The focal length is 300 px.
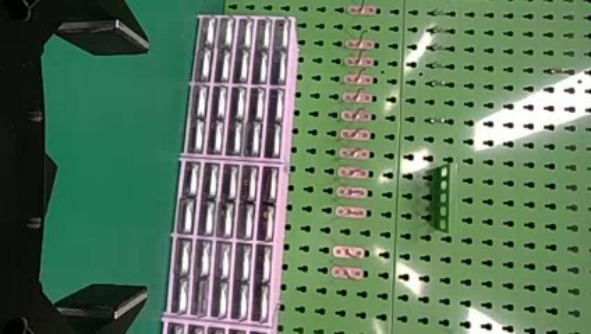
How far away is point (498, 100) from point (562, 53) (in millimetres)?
208

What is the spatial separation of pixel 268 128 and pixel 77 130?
1.122ft

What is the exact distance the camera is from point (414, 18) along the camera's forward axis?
2.640 feet

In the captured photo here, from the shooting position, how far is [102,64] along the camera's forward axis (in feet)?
1.37

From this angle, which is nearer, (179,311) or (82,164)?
(82,164)

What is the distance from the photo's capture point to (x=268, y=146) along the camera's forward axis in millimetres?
637

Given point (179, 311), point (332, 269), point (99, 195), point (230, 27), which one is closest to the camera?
point (99, 195)

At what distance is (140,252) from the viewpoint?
1.711ft

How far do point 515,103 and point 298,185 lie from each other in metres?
0.59

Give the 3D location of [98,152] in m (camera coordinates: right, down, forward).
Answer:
(-0.278, -0.025, 0.417)

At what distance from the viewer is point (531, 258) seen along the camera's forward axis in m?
0.71

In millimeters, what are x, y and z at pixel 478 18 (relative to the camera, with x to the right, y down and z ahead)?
(485, -404, 793)

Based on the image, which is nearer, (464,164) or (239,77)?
(239,77)

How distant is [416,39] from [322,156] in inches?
15.85

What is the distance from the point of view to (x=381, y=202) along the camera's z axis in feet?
2.48

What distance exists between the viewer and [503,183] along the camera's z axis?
74.5cm

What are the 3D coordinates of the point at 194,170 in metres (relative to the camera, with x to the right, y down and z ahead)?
(-0.216, 0.001, 0.635)

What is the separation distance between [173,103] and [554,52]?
3.099ft

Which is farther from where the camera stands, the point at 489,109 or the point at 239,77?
the point at 489,109

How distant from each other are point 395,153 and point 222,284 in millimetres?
512

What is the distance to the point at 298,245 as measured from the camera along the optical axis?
75.8 cm

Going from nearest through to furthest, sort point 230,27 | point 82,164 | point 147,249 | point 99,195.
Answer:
point 82,164
point 99,195
point 147,249
point 230,27

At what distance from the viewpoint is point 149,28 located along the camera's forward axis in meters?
0.51
